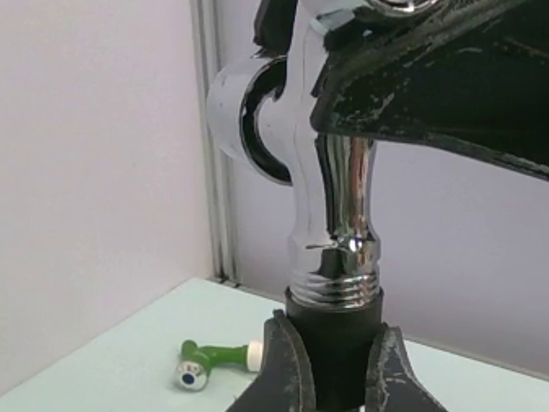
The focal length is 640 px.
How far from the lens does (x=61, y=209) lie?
79.3cm

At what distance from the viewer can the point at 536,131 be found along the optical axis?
0.136m

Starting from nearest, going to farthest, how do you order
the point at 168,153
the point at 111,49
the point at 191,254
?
the point at 111,49, the point at 168,153, the point at 191,254

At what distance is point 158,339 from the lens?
862 mm

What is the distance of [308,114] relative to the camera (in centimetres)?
12.3

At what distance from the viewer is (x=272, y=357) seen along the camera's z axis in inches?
4.83

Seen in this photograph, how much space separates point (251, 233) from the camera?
40.64 inches

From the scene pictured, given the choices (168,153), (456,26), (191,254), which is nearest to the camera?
(456,26)

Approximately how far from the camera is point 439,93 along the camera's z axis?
0.391 ft

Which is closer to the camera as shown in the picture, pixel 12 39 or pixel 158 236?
pixel 12 39

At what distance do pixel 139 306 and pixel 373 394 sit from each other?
2.831 feet

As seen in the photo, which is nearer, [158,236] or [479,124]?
[479,124]

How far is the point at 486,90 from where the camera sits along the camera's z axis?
0.403 ft

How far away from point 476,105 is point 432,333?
815 millimetres

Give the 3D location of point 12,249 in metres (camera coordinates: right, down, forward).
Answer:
(-0.290, 0.051, 0.748)

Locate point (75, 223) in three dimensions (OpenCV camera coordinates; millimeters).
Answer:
(-241, 24, 815)

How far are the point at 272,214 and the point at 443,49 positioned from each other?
88.5cm

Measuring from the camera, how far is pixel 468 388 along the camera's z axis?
0.730 metres

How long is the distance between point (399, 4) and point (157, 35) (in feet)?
2.660

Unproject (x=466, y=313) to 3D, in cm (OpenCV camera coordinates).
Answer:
(26.6, 14.9, 85.2)

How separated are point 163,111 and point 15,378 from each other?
0.390m

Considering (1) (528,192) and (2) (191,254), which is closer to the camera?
(1) (528,192)

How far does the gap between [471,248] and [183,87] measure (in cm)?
45.8
